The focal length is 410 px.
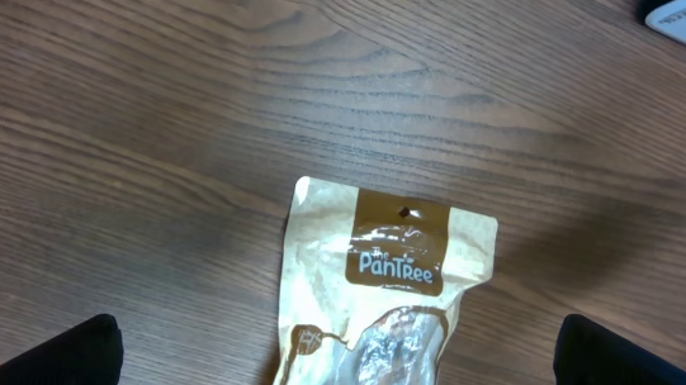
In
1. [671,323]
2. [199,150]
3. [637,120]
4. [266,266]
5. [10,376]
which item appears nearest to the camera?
[10,376]

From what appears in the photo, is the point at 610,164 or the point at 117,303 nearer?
the point at 117,303

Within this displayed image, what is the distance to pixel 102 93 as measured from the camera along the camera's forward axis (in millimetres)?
249

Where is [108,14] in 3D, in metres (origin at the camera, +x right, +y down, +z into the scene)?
(-0.142, -0.108, 0.243)

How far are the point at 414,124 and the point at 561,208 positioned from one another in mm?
138

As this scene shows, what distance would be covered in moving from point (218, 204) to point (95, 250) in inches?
3.35

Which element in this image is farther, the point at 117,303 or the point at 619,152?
the point at 619,152

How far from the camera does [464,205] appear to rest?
308 mm

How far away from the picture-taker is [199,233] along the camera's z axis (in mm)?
275

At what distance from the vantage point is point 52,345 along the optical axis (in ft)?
0.251

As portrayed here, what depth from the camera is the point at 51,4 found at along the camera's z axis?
0.236 m

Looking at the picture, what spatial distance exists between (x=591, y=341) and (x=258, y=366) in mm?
265

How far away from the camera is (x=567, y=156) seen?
31.7 cm

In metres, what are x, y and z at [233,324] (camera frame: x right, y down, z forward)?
(-0.078, 0.095, 0.291)

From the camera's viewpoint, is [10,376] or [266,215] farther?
[266,215]

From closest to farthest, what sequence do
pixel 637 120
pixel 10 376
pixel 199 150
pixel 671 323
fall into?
pixel 10 376 → pixel 199 150 → pixel 637 120 → pixel 671 323

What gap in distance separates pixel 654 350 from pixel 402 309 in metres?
0.252

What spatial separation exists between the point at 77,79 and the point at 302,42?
0.140 m

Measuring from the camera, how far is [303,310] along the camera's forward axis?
28.2cm

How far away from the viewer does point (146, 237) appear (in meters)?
0.269

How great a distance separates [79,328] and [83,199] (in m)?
0.209

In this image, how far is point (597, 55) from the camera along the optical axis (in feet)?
1.008

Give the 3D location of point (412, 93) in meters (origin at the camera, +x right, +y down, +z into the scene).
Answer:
(0.048, -0.069, 0.286)
